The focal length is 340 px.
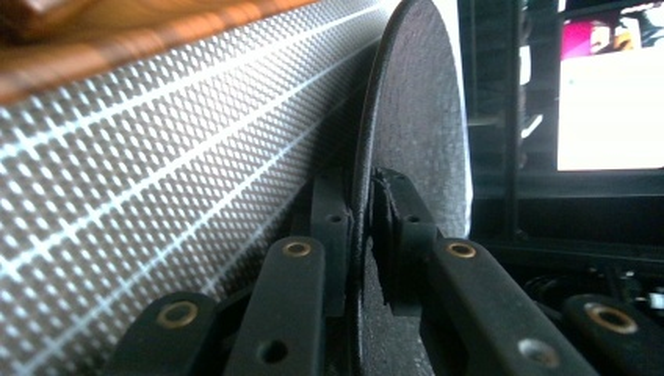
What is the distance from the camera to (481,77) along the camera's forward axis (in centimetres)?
156.0

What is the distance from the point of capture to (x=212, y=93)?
7.1 centimetres

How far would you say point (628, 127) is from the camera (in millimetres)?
1321

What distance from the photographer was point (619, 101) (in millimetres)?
1305

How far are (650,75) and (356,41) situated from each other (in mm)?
1650

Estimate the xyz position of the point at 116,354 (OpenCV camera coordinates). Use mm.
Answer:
(-31, 24, 49)

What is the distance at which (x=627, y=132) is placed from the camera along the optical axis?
1.33 meters

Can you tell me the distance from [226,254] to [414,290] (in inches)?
1.72

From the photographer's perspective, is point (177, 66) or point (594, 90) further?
point (594, 90)

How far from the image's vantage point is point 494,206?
1.55m

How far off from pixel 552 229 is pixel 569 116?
1.647 ft

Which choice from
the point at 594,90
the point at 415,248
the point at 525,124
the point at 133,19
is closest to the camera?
the point at 133,19

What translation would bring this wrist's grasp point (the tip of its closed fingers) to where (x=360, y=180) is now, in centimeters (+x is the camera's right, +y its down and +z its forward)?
(-0.1, -0.8, -2.7)

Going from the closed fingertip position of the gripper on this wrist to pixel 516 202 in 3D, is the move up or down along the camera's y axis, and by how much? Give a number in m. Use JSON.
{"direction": "down", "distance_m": 0.046}

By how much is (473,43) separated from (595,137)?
0.64 m

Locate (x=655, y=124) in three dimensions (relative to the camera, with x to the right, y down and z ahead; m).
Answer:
(1.234, -0.241, 1.288)

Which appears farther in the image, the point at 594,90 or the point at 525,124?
the point at 525,124

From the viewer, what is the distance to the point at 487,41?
1.50 m

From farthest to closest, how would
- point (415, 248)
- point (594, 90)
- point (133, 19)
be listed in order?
point (594, 90) > point (415, 248) > point (133, 19)

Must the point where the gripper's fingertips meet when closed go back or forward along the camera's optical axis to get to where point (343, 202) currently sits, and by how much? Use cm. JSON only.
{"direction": "back", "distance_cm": 2.8}

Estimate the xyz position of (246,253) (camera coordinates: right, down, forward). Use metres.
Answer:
(-0.020, 0.016, 0.082)

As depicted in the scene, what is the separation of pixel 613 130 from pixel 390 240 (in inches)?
66.79

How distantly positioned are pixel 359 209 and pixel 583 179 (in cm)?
171.3

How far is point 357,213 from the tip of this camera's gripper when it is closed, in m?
0.03

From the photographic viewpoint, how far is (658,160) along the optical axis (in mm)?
1321

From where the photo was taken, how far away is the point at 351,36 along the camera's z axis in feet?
0.43

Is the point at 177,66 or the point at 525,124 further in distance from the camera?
the point at 525,124
